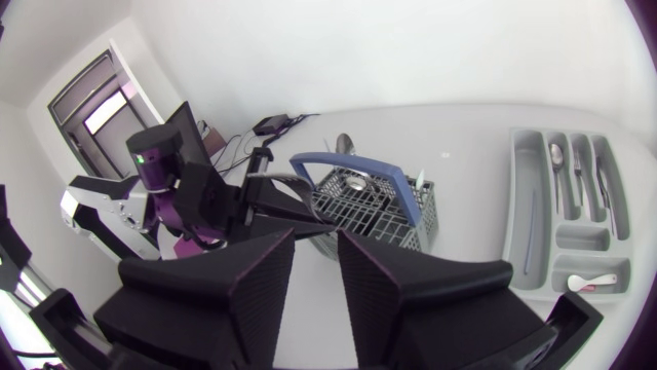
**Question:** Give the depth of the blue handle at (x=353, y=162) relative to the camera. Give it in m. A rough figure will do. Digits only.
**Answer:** 0.28

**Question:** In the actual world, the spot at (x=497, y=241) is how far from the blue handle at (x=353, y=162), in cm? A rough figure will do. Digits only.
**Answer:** 29

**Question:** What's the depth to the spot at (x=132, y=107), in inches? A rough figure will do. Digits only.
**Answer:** 124

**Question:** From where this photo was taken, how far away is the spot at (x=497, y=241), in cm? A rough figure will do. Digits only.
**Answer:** 30

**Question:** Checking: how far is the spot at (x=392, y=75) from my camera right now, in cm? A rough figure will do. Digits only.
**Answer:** 75

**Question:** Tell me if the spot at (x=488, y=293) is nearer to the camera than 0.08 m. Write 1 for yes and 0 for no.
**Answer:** 1

